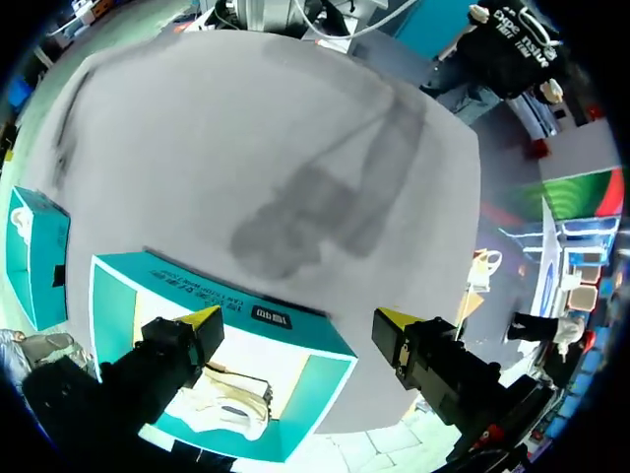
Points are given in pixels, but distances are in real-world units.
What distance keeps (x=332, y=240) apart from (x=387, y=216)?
0.403 feet

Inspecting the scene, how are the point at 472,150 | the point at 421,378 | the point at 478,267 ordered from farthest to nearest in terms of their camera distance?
the point at 478,267, the point at 472,150, the point at 421,378

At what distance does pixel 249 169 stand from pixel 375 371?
0.486 m

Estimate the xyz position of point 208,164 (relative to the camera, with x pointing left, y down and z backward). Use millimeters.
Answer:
(178, -128, -325)

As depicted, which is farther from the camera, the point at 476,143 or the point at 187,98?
the point at 476,143

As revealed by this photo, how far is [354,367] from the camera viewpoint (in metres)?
0.367

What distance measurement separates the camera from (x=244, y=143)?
0.338m

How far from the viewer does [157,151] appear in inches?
11.99

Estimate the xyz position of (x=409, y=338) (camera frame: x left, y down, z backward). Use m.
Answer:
(-0.043, 0.044, -0.074)

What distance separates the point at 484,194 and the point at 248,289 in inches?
90.31

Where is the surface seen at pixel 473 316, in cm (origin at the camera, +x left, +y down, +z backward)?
(-156.7, 76.5, -139.5)

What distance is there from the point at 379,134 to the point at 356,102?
3.48 inches

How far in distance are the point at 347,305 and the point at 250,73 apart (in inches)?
20.65

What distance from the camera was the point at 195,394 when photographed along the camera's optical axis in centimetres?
23.4

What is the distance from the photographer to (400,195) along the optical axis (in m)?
0.391

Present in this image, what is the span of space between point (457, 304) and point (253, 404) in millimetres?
524

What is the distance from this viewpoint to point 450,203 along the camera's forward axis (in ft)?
1.381

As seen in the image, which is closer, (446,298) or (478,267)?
(446,298)

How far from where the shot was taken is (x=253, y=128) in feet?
1.120

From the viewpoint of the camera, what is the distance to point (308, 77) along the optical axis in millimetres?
364

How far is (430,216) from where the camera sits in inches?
15.98

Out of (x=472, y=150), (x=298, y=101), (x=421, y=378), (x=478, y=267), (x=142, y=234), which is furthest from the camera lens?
(x=478, y=267)
